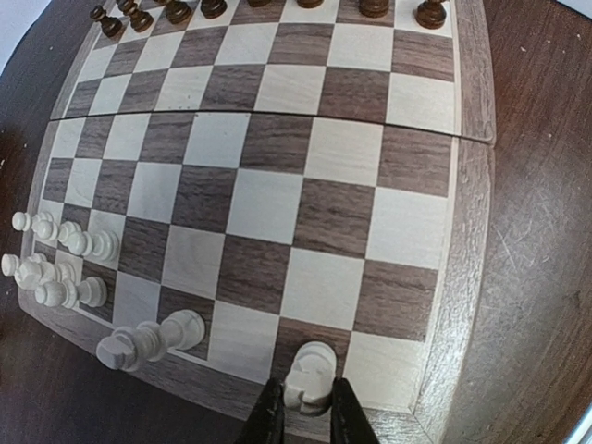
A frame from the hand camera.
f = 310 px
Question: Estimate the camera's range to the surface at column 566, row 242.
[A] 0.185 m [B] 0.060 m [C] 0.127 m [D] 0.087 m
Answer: C

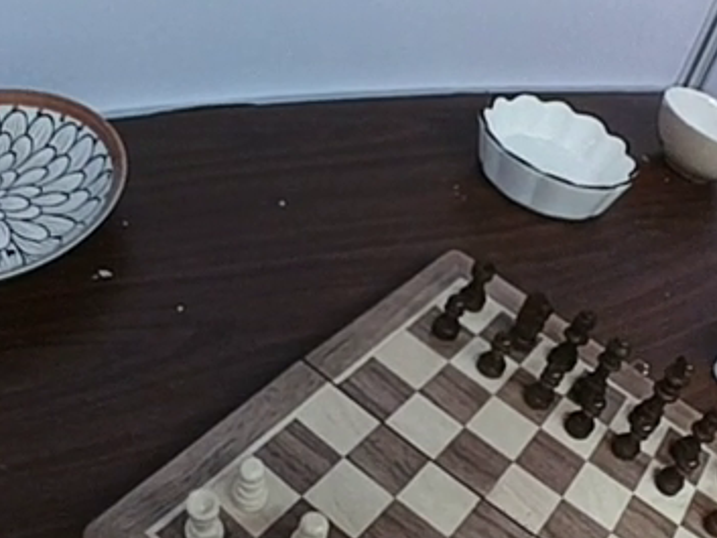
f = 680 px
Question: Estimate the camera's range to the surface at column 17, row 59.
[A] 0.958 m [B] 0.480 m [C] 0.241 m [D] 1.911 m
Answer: B

